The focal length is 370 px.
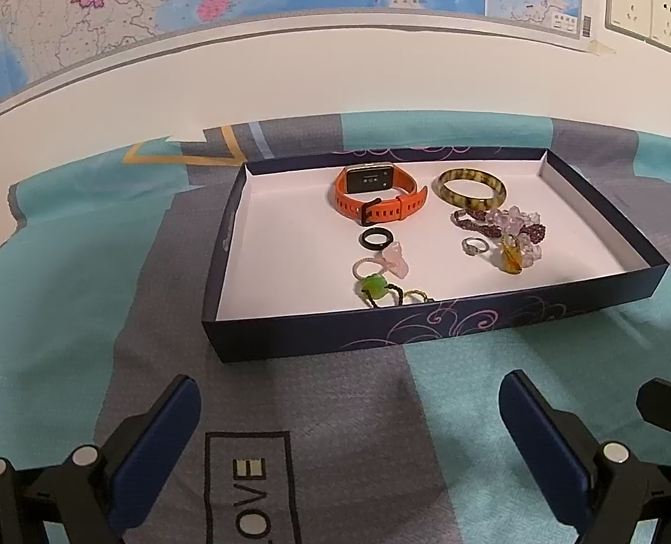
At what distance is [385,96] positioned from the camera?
35.7cm

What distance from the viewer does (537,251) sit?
9.37 inches

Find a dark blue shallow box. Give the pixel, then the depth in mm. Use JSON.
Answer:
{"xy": [407, 332], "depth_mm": 184}

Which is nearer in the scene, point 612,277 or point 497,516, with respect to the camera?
point 497,516

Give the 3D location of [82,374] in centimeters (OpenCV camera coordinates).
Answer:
(-15.2, 6.1, 17.9)

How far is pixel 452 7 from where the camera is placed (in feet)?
0.972

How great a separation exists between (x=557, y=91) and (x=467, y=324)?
35.9 cm

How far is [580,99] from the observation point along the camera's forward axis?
35.7cm

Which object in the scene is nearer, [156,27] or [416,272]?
[416,272]

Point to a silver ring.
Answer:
(473, 245)

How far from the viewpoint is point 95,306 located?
22.3 cm

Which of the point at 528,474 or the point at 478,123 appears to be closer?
the point at 528,474

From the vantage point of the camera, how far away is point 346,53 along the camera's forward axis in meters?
0.327

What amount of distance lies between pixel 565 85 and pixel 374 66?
9.47 inches

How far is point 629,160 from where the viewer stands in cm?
38.7

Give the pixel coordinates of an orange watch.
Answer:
(380, 193)

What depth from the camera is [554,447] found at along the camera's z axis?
0.219 ft

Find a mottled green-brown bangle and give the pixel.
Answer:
[470, 188]

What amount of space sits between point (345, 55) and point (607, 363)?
348 mm

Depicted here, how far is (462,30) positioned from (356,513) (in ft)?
1.366

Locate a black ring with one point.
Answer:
[377,239]

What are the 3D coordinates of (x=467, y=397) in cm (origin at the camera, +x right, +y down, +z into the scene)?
(6.3, 6.1, 16.4)

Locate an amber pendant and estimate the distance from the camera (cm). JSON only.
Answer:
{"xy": [513, 259], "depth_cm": 22.0}
